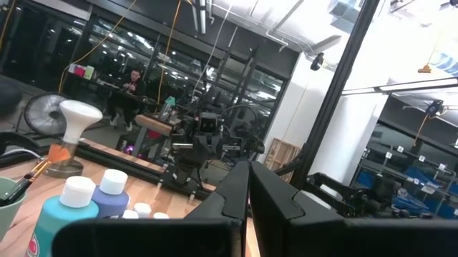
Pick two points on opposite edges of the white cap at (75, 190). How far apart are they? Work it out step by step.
Physical size ≈ 2.9 cm
Edge pixels: (64, 187), (91, 196)
Size in pixels = √((91 − 64)² + (196 − 187)²) = 28 px
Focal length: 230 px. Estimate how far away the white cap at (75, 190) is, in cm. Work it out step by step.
Depth = focal length × physical size / size in pixels = 230 × 2.9 / 28 = 23.8 cm
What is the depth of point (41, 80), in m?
3.547
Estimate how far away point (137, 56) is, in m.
3.781
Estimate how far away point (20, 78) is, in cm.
352.5
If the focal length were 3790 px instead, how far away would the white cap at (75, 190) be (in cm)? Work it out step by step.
Depth = focal length × physical size / size in pixels = 3790 × 2.9 / 28 = 392.5 cm
